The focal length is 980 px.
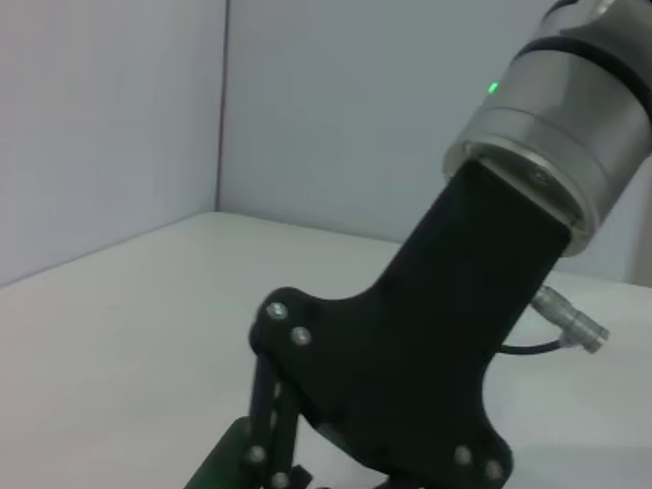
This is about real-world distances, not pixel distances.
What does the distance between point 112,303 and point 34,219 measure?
83mm

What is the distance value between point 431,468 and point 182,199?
2.099 feet

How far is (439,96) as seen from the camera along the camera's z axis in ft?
2.850

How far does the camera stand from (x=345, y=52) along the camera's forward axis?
0.888 m

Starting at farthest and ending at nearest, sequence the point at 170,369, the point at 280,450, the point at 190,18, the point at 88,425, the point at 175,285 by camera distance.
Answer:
1. the point at 190,18
2. the point at 175,285
3. the point at 170,369
4. the point at 88,425
5. the point at 280,450

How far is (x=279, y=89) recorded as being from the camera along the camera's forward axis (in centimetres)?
91.6

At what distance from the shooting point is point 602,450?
0.515 metres

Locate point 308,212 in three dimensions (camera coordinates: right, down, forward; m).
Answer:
(-0.017, -0.030, 0.933)

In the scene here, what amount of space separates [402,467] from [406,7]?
0.639 meters

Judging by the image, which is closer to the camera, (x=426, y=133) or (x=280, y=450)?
(x=280, y=450)

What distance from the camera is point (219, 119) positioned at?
0.937 metres

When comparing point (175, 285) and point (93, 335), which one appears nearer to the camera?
point (93, 335)

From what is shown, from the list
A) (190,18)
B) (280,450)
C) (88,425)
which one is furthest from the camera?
(190,18)

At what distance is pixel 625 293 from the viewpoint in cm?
81.7

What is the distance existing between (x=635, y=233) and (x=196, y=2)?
1.400 ft

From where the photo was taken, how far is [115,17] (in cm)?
74.2

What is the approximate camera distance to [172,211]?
881mm

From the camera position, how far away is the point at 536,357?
64.7 centimetres

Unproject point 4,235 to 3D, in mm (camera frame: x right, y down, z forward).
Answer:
(-211, -5, 662)

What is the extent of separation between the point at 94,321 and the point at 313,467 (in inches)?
8.77

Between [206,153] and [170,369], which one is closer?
[170,369]

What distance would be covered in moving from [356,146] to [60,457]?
0.508 m

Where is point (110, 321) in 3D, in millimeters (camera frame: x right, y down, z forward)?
(-136, 49, 632)
